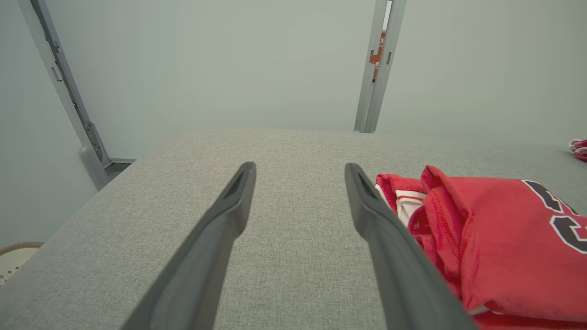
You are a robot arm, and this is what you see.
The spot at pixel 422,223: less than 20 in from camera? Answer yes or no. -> Yes
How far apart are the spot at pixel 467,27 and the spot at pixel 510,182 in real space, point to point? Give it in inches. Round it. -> About 23 in
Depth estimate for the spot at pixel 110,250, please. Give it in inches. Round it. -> About 9 in
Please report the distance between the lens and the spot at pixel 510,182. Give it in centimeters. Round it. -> About 24 cm
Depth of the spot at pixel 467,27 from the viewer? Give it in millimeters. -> About 605 mm
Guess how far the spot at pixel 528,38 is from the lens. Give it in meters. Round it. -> About 0.61 m
